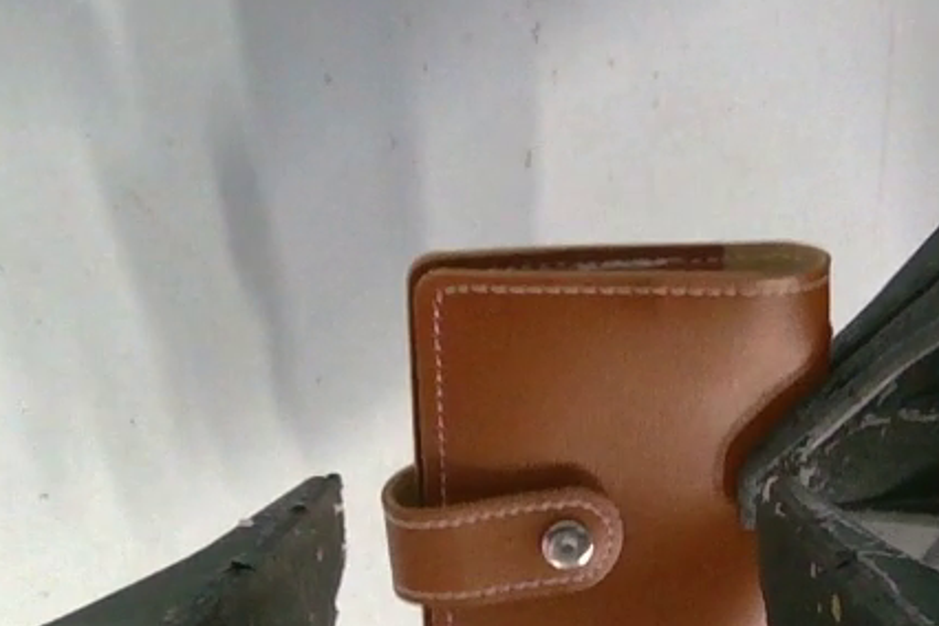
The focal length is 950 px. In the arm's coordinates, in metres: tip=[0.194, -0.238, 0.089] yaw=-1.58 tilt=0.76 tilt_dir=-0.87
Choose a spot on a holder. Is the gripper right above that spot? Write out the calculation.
Holder: pixel (611, 490)
Where the gripper would land: (463, 439)
Offset right in the picture: about 0.023 m
Offset up in the picture: about -0.012 m
Picture right, in the arm's axes = (cos(yaw), sin(yaw)) = (cos(-1.58), sin(-1.58)) = (-0.009, -1.000)
Picture up, in the arm's axes = (-sin(yaw), cos(yaw)) = (1.000, -0.009)
Move = offset right * picture right + offset up * picture up = 0.023 * (-0.009, -1.000) + (-0.012) * (1.000, -0.009) = (-0.012, -0.023) m
Target = tip + move = (0.194, -0.238) + (-0.012, -0.023) = (0.182, -0.261) m
Length of the move = sqrt((-0.012)^2 + (-0.023)^2) = 0.026 m
Lined up (within 0.02 m)? 0.026 >= 0.02, so no
